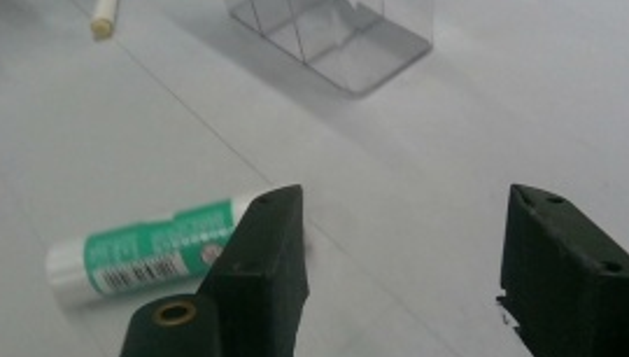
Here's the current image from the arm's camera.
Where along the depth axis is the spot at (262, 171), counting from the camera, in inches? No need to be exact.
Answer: The camera is 9in from the spot at (262, 171).
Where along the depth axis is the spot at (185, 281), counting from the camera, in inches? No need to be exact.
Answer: The camera is 8in from the spot at (185, 281).
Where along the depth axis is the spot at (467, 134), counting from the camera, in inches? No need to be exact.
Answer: The camera is 9in from the spot at (467, 134).
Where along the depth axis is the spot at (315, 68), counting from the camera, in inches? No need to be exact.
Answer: The camera is 11in from the spot at (315, 68).
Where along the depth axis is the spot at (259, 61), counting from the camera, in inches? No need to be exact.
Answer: The camera is 11in from the spot at (259, 61).
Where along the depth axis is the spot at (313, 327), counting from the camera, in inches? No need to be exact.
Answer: The camera is 7in from the spot at (313, 327).
